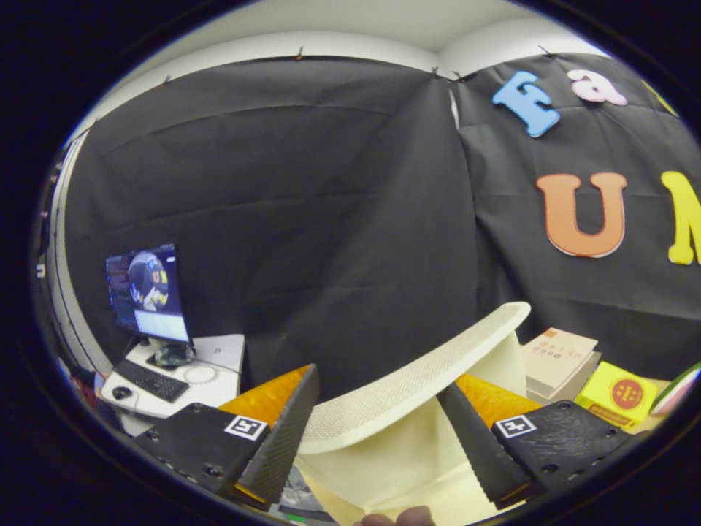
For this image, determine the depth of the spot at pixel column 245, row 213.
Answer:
approx. 73.9 cm
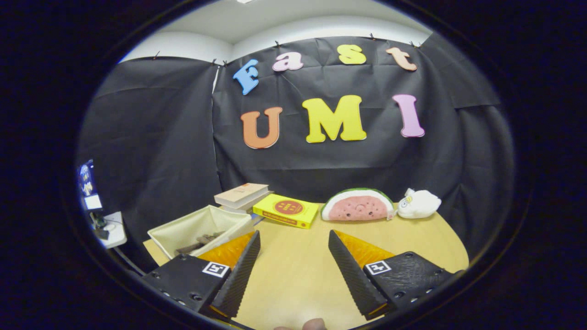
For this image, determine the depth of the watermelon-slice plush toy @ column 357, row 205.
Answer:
approx. 52.0 cm
